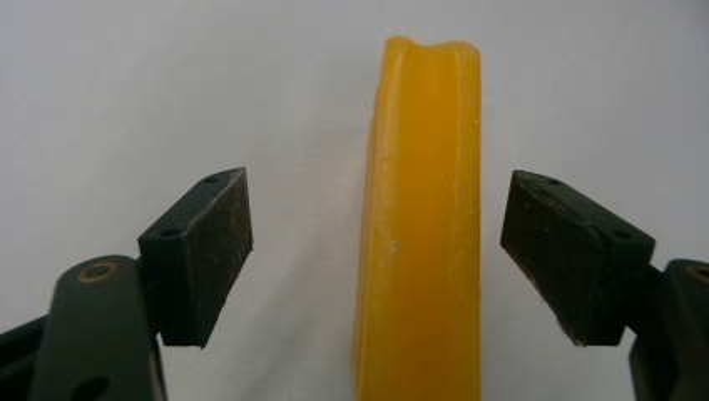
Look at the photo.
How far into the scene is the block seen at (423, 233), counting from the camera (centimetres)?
9.4
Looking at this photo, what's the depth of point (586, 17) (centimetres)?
19.1
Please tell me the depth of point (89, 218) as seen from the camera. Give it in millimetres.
161
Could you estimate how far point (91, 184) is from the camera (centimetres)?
16.4
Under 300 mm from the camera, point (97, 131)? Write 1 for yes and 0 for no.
1
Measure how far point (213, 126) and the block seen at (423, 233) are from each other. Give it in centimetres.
12.3
